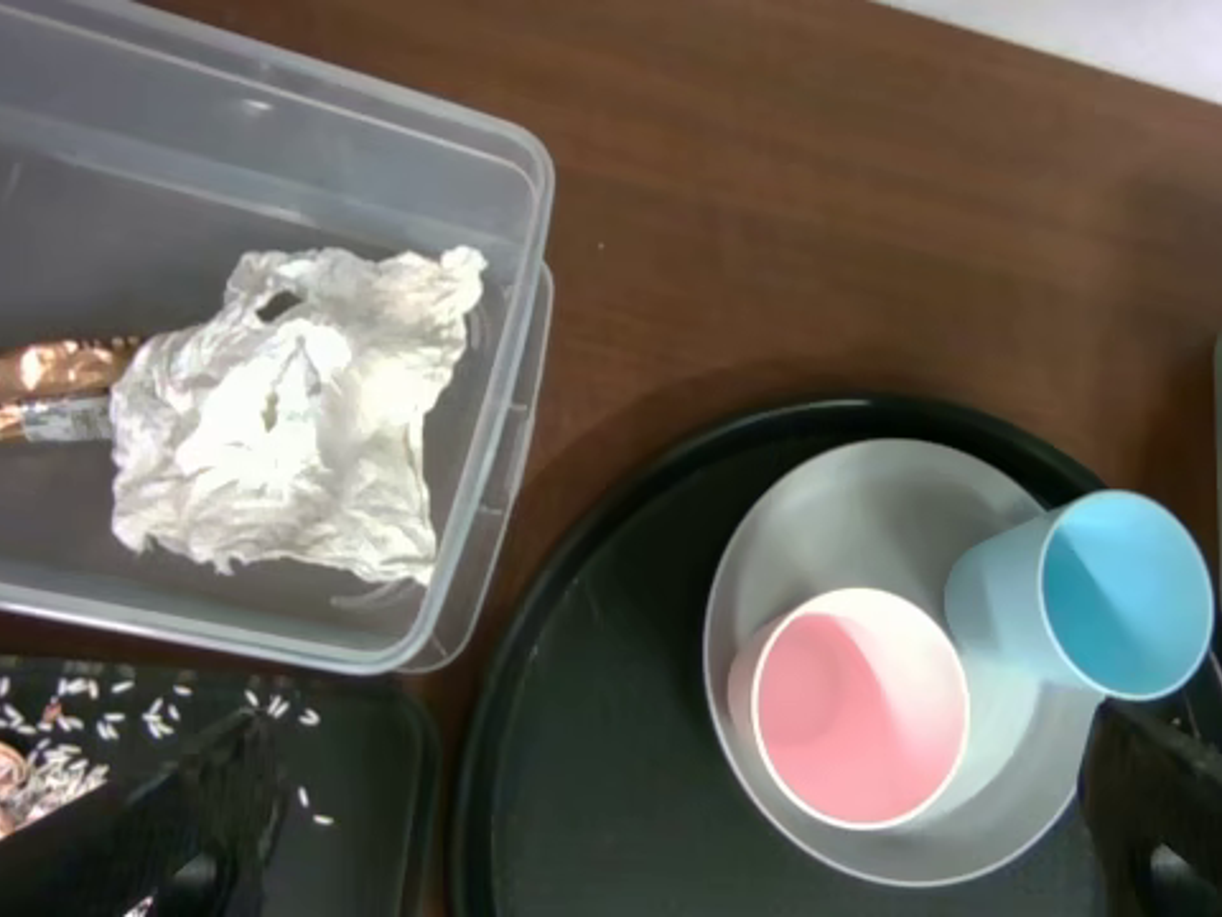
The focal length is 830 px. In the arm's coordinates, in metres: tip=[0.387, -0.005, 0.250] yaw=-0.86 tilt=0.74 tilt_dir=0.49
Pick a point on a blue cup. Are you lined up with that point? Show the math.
Blue cup: pixel (1080, 594)
Spot straight below the gripper: (559, 698)
Error right in the image ≈ 0.223 m
Error up in the image ≈ 0.046 m
Image right, in the arm's axes = (cos(yaw), sin(yaw)) = (cos(-0.86), sin(-0.86)) = (0.652, -0.758)
Image up, in the arm's axes = (-sin(yaw), cos(yaw)) = (0.758, 0.652)
Move = error right × image right + error up × image up = 0.223 × (0.652, -0.758) + 0.046 × (0.758, 0.652) = (0.180, -0.139) m
Target = tip + move = (0.387, -0.005) + (0.180, -0.139) = (0.567, -0.144) m
Length of the move = √(0.180² + (-0.139)²) = 0.227 m
Lined up (within 0.02 m)? 0.227 ≥ 0.02, so no
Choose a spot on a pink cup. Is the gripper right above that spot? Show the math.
Pink cup: pixel (849, 696)
Spot straight below the gripper: (559, 698)
Error right in the image ≈ 0.097 m
Error up in the image ≈ 0.002 m
Image right, in the arm's axes = (cos(yaw), sin(yaw)) = (cos(-0.86), sin(-0.86)) = (0.652, -0.758)
Image up, in the arm's axes = (-sin(yaw), cos(yaw)) = (0.758, 0.652)
Move = error right × image right + error up × image up = 0.097 × (0.652, -0.758) + 0.002 × (0.758, 0.652) = (0.065, -0.072) m
Target = tip + move = (0.387, -0.005) + (0.065, -0.072) = (0.452, -0.077) m
Length of the move = √(0.065² + (-0.072)²) = 0.097 m
Lined up (within 0.02 m)? 0.097 ≥ 0.02, so no
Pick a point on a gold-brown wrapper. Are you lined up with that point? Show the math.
Gold-brown wrapper: pixel (21, 393)
Spot straight below the gripper: (559, 698)
Error right in the image ≈ -0.201 m
Error up in the image ≈ 0.104 m
Image right, in the arm's axes = (cos(yaw), sin(yaw)) = (cos(-0.86), sin(-0.86)) = (0.652, -0.758)
Image up, in the arm's axes = (-sin(yaw), cos(yaw)) = (0.758, 0.652)
Move = error right × image right + error up × image up = -0.201 × (0.652, -0.758) + 0.104 × (0.758, 0.652) = (-0.052, 0.220) m
Target = tip + move = (0.387, -0.005) + (-0.052, 0.220) = (0.335, 0.215) m
Length of the move = √((-0.052)² + 0.220²) = 0.226 m
Lined up (within 0.02 m)? 0.226 ≥ 0.02, so no
